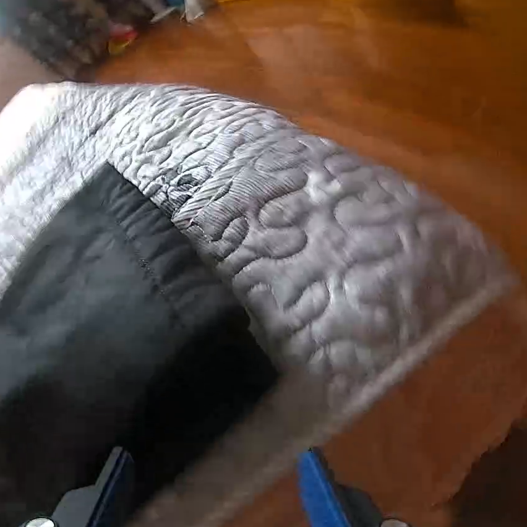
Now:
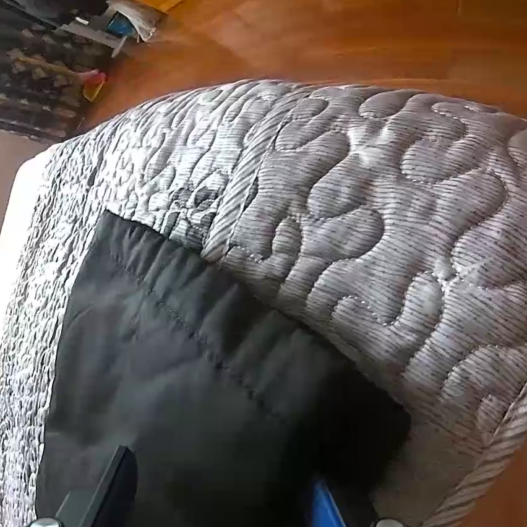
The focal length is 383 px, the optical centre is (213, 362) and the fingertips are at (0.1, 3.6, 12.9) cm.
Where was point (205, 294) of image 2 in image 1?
[163, 243]
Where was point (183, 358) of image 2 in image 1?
[131, 279]
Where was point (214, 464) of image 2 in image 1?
[124, 352]
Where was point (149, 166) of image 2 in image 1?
[151, 141]
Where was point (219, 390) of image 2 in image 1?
[150, 301]
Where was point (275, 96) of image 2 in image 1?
[272, 127]
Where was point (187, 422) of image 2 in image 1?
[116, 322]
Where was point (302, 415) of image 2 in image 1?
[200, 327]
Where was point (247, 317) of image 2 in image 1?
[186, 263]
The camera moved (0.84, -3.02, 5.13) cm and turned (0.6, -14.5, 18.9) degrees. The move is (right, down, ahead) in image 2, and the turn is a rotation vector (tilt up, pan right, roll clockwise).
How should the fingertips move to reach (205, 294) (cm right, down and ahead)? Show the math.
Same point in image 1: (163, 243)
Lens distortion: too large to triangulate
Depth by eye ≈ 16.3 cm
Right of the camera = (x - centre x) · depth / focal length = (205 - 213) · 16.3 / 383 = -0.3 cm
Down from the camera = (y - centre y) · depth / focal length = (294 - 362) · 16.3 / 383 = -2.9 cm
From the fingertips = (right, down, depth) - fingertips = (-0.3, -2.9, 16.3) - (0.1, 3.6, 12.9) = (-0.4, -6.5, 3.4) cm
Is that point where the fingertips would close? no
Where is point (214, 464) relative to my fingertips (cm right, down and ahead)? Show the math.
Same point in image 1: (124, 352)
Lens distortion: small
With the camera's turn undone = (124, 352) rotated by (-0.6, 14.5, -18.9) degrees = (223, 369)
Shift in y = 369 - 464 = -95 px
Pixels from centre = 369 - 362 = 7 px
Depth = (focal length · move down - pixels from centre · move ahead) / shift = (383 · (-3.02) - 7 · 5.13) / (-95) = (-1156.66 - 35.91) / (-95) = -1192.57 / (-95) = 12.6 cm
Right of the camera = (x - centre x) · depth / focal length = (214 - 213) · 12.6 / 383 = 0.0 cm
Down from the camera = (y - centre y) · depth / focal length = (464 - 362) · 12.6 / 383 = 3.4 cm
From the fingertips = (right, down, depth) - fingertips = (0.0, 3.4, 12.6) - (0.1, 3.6, 12.9) = (-0.1, -0.2, -0.3) cm
Is that point where the fingertips would close? yes
